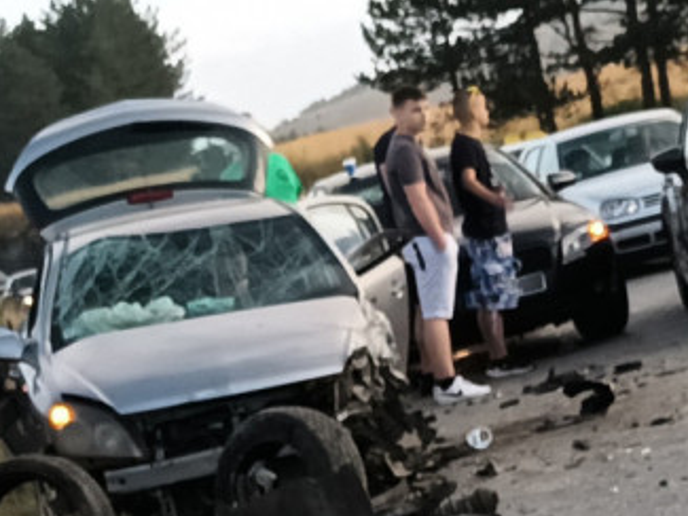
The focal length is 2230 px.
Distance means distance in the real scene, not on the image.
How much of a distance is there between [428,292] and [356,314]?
129 inches

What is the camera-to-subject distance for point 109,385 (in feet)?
30.6

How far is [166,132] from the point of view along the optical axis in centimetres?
1181

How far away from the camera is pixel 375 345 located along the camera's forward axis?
9.85 m

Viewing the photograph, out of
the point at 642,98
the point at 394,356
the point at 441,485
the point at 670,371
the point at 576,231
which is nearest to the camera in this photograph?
the point at 441,485

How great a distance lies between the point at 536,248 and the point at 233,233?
173 inches

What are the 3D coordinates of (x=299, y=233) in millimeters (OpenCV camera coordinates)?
(-220, -120, 11069)

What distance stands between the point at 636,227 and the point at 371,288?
34.7ft

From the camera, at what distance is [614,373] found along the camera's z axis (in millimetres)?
12911

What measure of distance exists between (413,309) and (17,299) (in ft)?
12.6

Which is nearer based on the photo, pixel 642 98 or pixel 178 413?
pixel 178 413

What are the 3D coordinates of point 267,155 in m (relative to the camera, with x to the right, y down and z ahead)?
(-0.42, -0.56, 12.27)

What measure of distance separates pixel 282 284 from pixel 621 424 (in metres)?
1.81

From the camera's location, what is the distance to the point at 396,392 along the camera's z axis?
31.9 ft

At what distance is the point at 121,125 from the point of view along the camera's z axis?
11.8 metres

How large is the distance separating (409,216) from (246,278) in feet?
9.04

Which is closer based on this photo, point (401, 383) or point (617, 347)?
point (401, 383)

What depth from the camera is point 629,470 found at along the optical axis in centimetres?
931

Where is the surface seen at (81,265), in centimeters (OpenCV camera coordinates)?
(-128, 4, 1099)

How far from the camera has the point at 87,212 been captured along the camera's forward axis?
12.0 metres

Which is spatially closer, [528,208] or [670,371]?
[670,371]

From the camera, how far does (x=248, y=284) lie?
420 inches

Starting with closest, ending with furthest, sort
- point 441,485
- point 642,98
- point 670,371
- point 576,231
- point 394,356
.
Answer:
point 441,485 < point 394,356 < point 670,371 < point 576,231 < point 642,98
